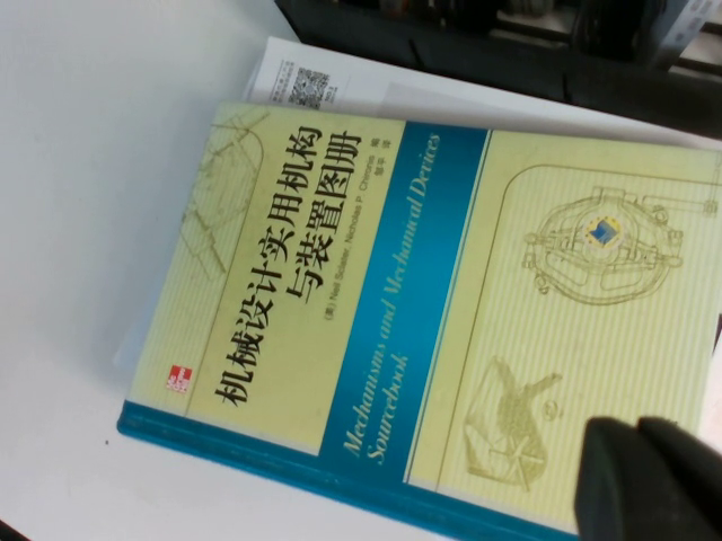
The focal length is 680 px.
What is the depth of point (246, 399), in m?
0.341
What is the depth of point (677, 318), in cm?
29.6
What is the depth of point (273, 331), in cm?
34.6
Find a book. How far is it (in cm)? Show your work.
Position in the image: (404, 307)
Edge pixels: (159, 300), (710, 357)
Apparent size = √((710 − 159)² + (357 − 300)²) = 554 px
True size ≈ 26.6 cm
Distance = focal length × true size / apparent size = 680 × 26.6 / 554 = 32.6 cm
